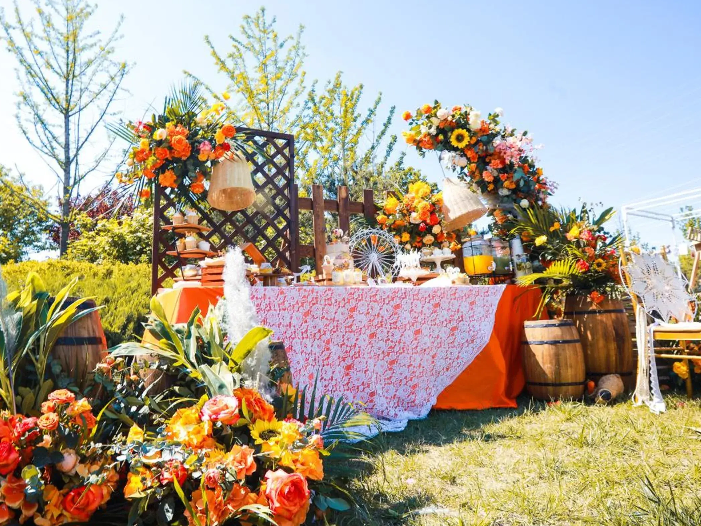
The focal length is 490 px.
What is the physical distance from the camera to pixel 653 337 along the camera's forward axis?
3.20 metres

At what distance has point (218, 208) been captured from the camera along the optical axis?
3.70 metres

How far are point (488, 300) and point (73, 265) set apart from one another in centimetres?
453

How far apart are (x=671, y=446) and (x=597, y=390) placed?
1.11 m

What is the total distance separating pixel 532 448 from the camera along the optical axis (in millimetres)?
2274

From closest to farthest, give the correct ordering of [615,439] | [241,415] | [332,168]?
[241,415], [615,439], [332,168]

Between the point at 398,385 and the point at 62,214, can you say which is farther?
the point at 62,214

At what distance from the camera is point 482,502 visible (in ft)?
5.42

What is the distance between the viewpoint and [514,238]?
13.7ft

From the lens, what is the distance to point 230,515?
116 cm

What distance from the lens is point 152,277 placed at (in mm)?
3646

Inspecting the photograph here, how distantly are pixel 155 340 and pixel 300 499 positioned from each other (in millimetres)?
983

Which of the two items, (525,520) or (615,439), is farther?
(615,439)

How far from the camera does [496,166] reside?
173 inches

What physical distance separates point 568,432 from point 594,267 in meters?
1.47

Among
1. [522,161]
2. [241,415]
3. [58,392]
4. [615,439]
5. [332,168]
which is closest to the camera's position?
[58,392]

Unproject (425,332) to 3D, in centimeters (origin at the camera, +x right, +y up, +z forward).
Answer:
(46, -44, 315)

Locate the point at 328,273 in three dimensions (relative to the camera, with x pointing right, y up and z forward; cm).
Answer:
(-15, -7, 329)

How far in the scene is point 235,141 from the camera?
3.71 metres

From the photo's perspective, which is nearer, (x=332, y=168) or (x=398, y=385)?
(x=398, y=385)

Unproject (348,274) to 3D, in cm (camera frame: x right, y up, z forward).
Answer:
(-2, -7, 327)

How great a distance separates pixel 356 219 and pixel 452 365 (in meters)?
3.28

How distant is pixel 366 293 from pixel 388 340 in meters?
0.32
